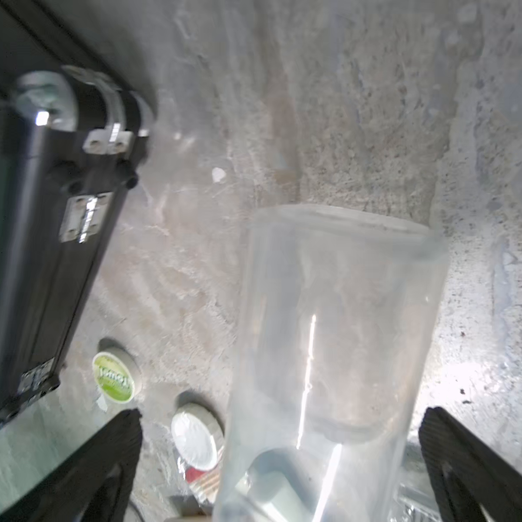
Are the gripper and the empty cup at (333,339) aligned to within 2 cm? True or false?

false

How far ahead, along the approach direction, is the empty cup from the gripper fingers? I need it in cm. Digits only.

5.9

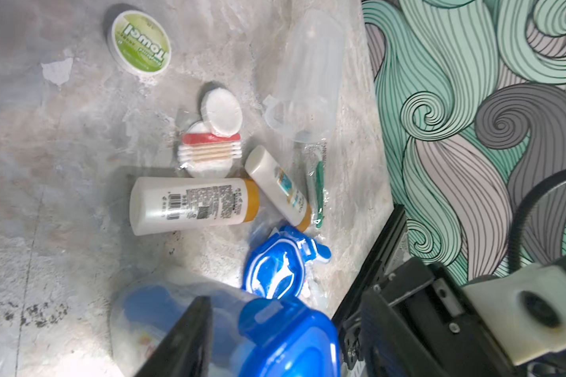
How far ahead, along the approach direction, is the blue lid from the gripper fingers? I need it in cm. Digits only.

15.8

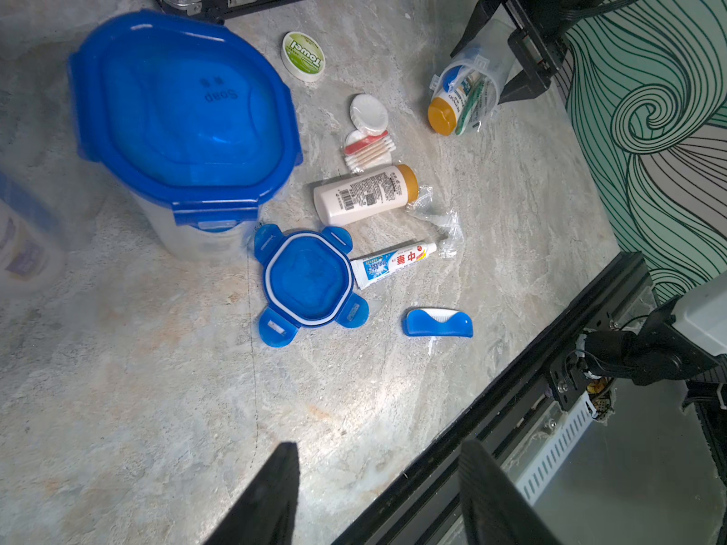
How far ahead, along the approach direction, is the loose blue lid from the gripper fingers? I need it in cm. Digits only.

19.3

